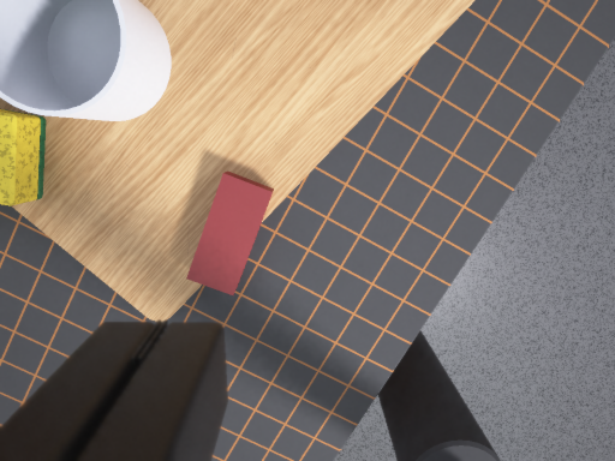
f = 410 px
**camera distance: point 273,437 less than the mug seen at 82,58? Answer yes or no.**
no

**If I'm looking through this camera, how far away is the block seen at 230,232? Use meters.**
approximately 0.32 meters

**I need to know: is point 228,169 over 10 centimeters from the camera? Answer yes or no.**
yes

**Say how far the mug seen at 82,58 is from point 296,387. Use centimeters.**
approximately 32 centimeters

